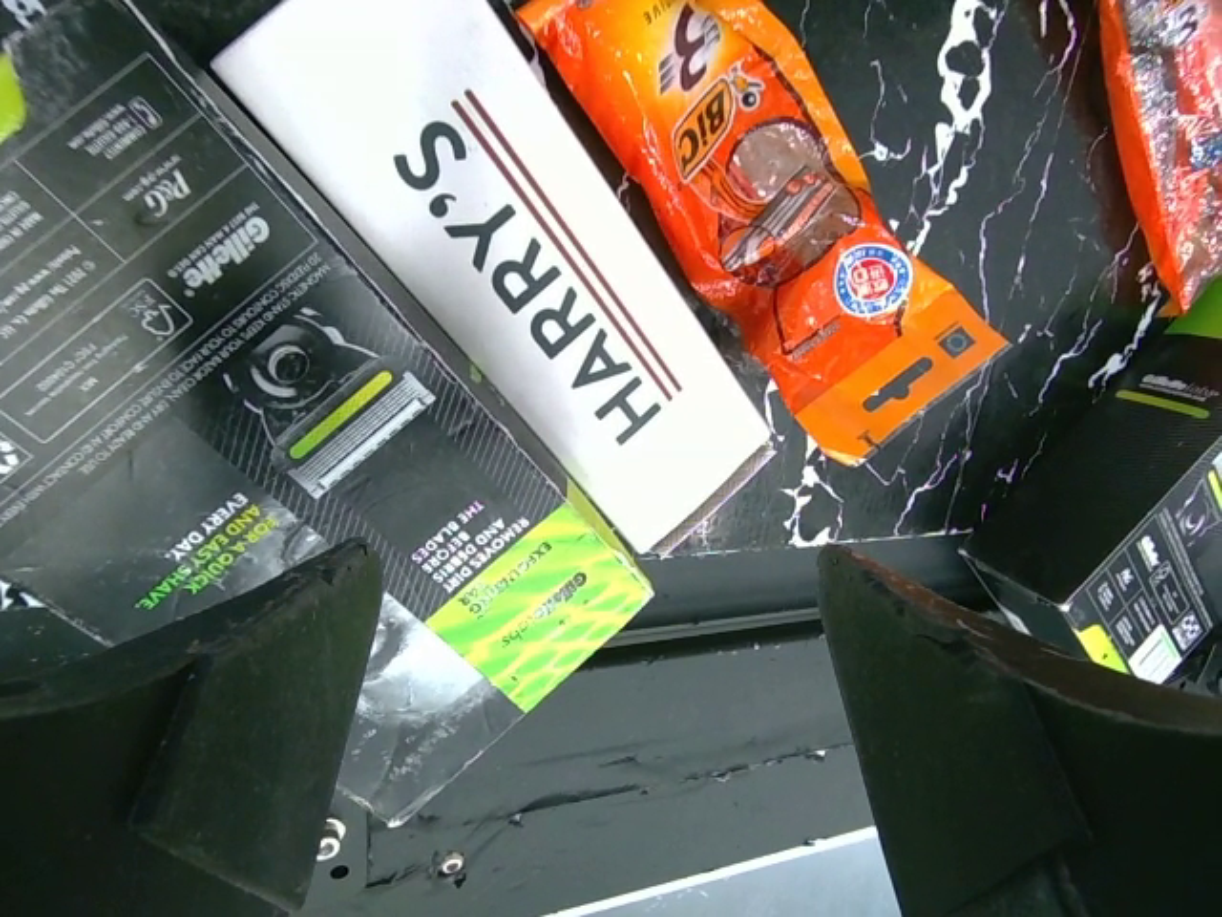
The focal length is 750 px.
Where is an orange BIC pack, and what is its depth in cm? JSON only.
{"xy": [701, 94], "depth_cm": 20.7}
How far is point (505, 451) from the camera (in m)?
0.18
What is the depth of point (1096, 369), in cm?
33.0
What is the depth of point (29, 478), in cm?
14.4
